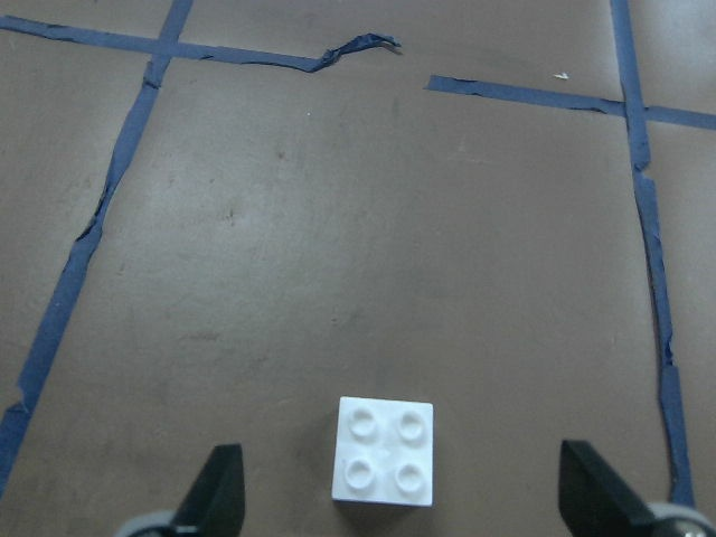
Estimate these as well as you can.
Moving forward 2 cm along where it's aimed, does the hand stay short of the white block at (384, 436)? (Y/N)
N
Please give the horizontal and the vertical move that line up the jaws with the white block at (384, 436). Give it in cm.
Left 0.4 cm; up 0.2 cm
